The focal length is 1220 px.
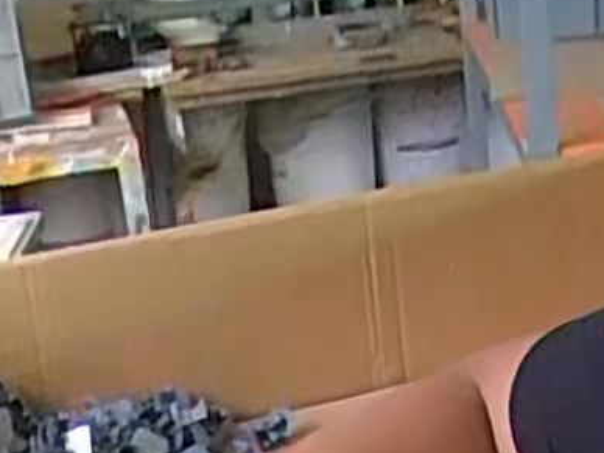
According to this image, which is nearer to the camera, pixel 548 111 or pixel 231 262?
pixel 231 262

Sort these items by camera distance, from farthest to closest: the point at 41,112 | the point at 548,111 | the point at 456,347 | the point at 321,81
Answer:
1. the point at 321,81
2. the point at 41,112
3. the point at 548,111
4. the point at 456,347

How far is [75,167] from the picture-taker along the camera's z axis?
7.217 feet

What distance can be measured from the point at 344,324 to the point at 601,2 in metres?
1.162

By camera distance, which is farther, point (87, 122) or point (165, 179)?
point (165, 179)

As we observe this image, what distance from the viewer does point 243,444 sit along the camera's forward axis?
36.26 inches

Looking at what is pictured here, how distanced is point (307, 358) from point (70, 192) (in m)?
1.292

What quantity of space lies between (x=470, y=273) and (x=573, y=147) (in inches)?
18.08

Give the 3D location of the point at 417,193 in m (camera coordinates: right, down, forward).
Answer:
(0.091, -0.026, 0.954)

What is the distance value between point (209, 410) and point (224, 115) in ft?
6.256

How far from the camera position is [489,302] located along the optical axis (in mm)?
1066

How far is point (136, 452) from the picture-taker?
85.6 cm

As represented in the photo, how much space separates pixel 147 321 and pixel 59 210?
138.6 cm

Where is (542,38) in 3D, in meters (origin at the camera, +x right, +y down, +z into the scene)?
(0.277, -0.217, 1.397)

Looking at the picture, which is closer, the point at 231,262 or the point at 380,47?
the point at 231,262

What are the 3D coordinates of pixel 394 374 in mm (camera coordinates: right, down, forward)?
(80, 128, 1059)

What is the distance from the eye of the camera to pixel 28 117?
2195 mm

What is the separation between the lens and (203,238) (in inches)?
36.39

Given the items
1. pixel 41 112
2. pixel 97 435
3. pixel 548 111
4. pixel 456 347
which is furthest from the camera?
pixel 41 112

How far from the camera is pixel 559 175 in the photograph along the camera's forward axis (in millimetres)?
1008

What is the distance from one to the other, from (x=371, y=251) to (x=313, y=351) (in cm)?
12.4

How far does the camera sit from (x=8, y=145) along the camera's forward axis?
2.192 m

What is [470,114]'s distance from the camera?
2880 mm
